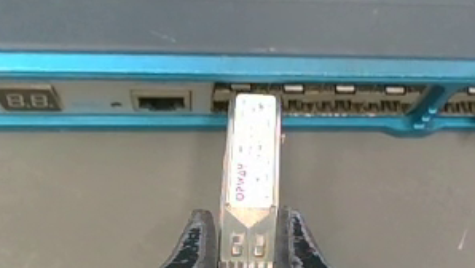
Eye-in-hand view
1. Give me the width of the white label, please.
1.2 centimeters
